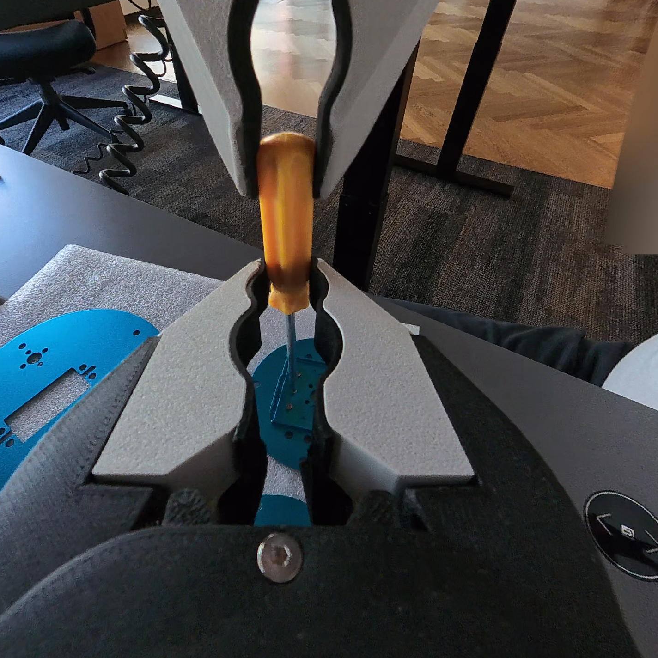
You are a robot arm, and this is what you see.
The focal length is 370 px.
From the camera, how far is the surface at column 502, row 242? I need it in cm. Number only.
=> 142.3
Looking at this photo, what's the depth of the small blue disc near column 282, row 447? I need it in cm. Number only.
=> 19.5
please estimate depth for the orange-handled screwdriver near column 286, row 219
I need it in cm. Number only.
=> 10.8
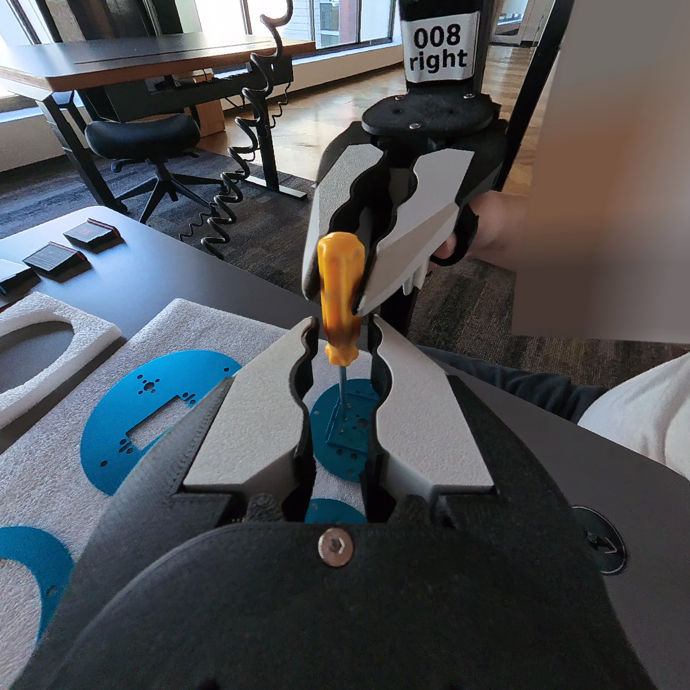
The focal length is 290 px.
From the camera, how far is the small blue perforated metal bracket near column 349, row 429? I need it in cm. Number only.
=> 21.1
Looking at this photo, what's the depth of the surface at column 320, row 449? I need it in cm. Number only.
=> 20.3
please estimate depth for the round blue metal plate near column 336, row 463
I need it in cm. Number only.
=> 19.7
